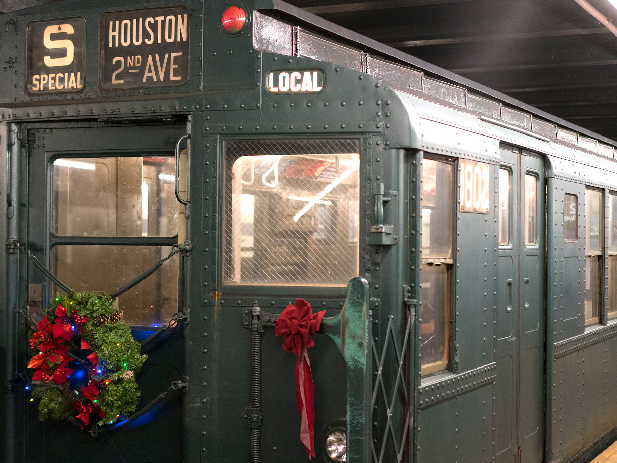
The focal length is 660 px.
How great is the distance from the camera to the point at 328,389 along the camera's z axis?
12.3ft

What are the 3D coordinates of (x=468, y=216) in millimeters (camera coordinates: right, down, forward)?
(1057, -100, 4338)

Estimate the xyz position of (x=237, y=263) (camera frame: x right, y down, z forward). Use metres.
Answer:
(-0.42, 0.19, 3.87)

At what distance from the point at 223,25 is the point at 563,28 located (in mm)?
4165

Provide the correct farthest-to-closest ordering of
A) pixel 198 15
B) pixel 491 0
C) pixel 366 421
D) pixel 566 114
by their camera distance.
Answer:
pixel 566 114 → pixel 491 0 → pixel 198 15 → pixel 366 421

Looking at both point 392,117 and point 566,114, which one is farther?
point 566,114

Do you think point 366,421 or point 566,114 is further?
point 566,114

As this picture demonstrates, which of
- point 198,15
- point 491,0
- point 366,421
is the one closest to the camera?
point 366,421

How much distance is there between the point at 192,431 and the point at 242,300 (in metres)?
0.84

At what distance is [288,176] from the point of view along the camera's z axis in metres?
3.83

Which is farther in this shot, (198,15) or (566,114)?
(566,114)

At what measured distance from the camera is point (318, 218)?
12.5ft

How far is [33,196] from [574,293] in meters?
4.89

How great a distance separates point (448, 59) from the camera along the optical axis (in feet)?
26.7

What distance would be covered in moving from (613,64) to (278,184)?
5943 mm

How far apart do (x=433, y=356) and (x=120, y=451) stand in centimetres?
210

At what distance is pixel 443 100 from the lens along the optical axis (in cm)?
464

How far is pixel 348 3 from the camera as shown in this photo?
20.6 feet

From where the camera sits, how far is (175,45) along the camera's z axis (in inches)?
157

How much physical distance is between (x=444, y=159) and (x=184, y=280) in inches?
70.4

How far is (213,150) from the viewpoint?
3880mm

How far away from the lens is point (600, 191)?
717cm

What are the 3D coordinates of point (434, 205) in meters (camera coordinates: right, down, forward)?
(0.78, -0.16, 4.06)
